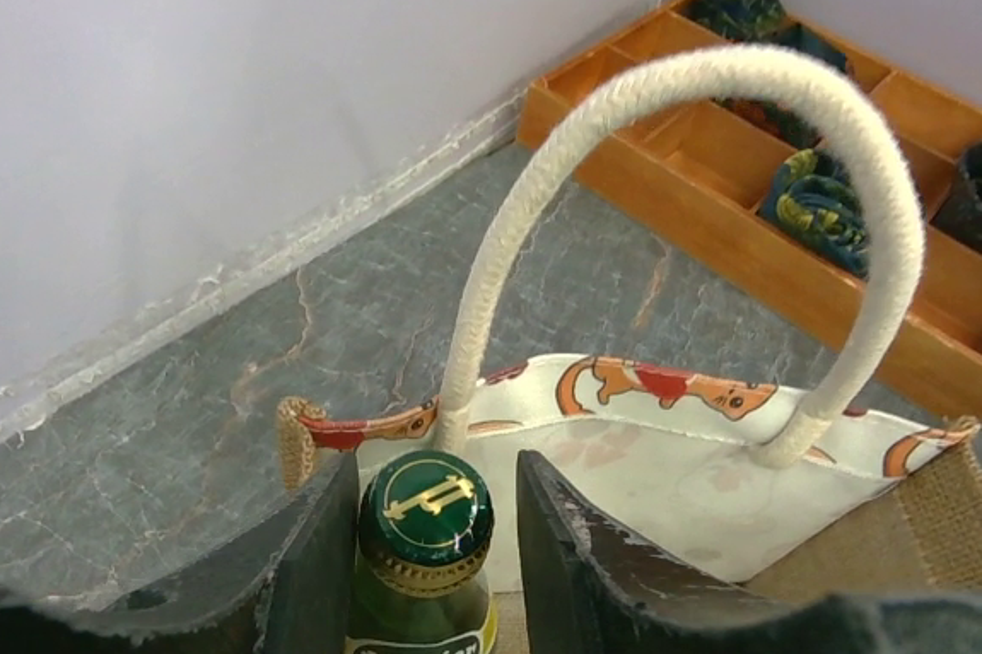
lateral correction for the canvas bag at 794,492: right
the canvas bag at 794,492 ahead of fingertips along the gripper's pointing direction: 4 cm
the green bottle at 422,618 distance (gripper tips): 4 cm
